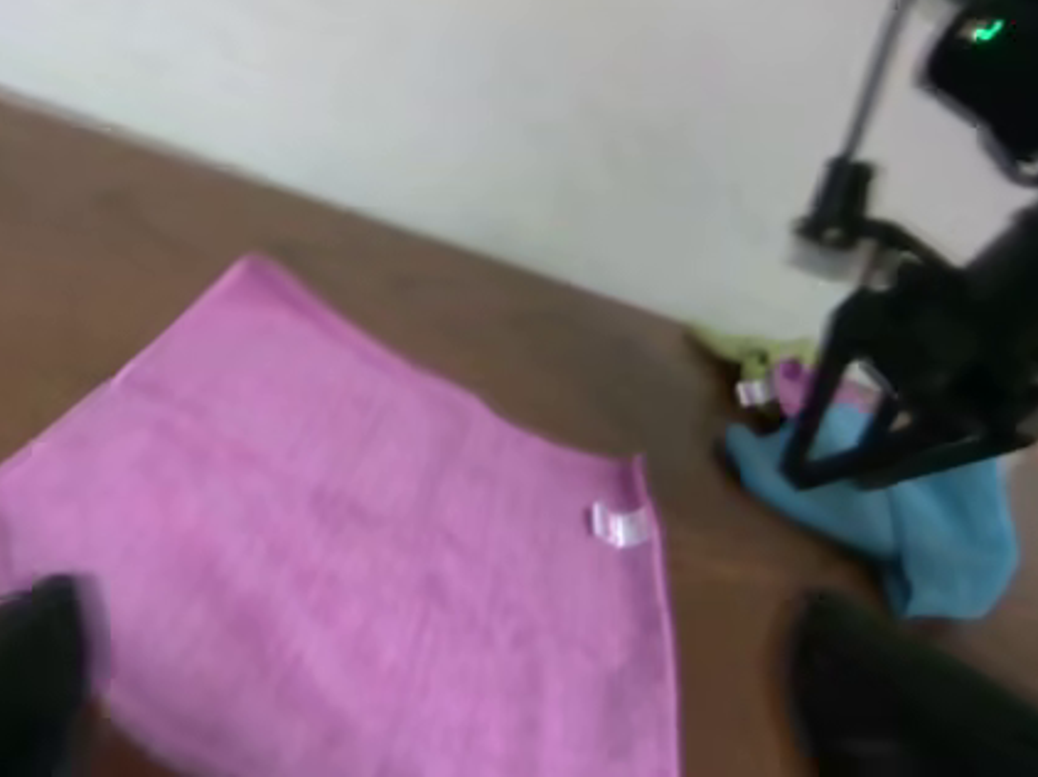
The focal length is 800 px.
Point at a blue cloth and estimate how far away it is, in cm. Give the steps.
Position in the image: (931, 527)
Opposite edges: (771, 506), (1018, 551)
Size in pixels = √((1018 − 771)² + (551 − 506)²) = 251 px
True size ≈ 19.2 cm
Depth = focal length × true size ÷ size in pixels = 800 × 19.2 ÷ 251 = 61.2 cm
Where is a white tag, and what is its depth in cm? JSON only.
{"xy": [618, 529], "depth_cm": 48.6}
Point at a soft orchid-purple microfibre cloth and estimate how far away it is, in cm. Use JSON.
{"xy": [380, 615], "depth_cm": 34.6}
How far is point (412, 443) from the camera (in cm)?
45.9
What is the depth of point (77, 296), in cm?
41.5
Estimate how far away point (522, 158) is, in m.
0.712
